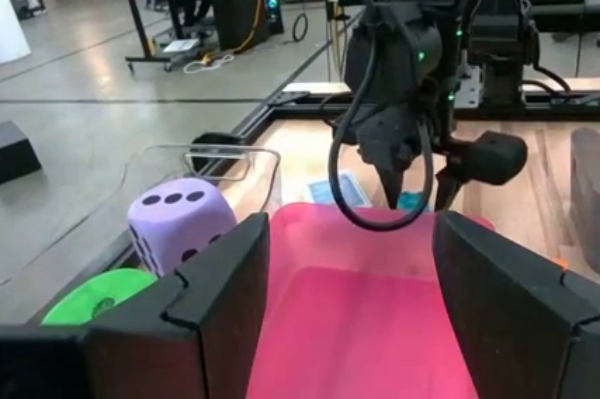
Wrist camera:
Query: By how much, and which way, is the purple die off to the side of the gripper? Report lengths in centimeters.
Result: Left by 12.5 centimeters
Query: What depth would a depth sensor at the camera report for the purple die? Report lengths in centimeters.
Result: 39.8 centimeters
